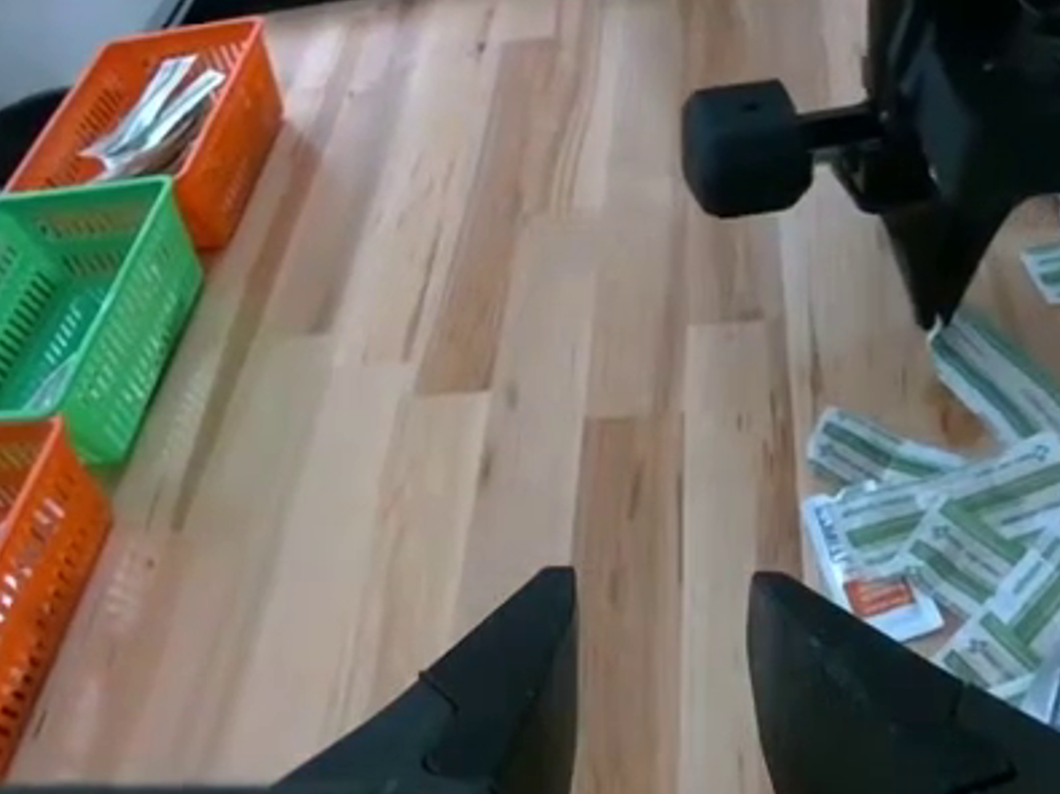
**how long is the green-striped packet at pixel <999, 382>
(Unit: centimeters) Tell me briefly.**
The actual length of the green-striped packet at pixel <999, 382> is close to 6.0 centimeters.

